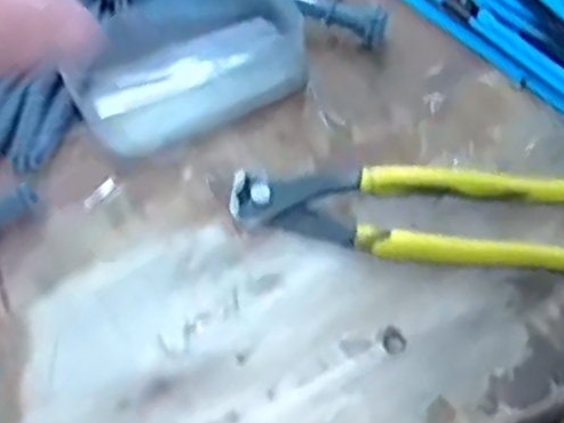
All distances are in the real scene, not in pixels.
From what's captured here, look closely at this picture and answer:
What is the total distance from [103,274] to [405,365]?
15.0cm

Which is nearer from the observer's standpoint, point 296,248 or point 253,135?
point 296,248

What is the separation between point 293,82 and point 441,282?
0.453 ft

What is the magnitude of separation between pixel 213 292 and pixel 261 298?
0.02 m

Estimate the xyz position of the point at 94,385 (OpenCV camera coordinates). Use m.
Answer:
(-0.083, 0.078, 0.360)

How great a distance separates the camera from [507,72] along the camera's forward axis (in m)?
0.43

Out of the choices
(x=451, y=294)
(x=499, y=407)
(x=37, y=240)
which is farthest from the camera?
(x=37, y=240)

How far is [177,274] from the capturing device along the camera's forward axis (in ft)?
1.26

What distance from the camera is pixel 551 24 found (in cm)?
42.2

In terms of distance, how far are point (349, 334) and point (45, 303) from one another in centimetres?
14.3

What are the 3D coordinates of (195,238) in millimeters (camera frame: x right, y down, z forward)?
(-42, 14, 394)

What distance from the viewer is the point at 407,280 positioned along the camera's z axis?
0.37 m

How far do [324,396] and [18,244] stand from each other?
170 millimetres

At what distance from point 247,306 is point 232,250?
0.03 meters

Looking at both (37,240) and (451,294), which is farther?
(37,240)

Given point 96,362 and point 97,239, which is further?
point 97,239

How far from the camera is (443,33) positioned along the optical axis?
44.5cm

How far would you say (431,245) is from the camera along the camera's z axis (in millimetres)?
363

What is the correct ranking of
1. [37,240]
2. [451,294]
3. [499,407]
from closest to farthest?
[499,407]
[451,294]
[37,240]

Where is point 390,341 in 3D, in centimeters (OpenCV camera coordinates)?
(4.9, 5.9, 35.7)

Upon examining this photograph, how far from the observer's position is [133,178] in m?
0.42

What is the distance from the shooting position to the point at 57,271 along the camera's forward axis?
1.292ft

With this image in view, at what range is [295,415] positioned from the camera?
343mm
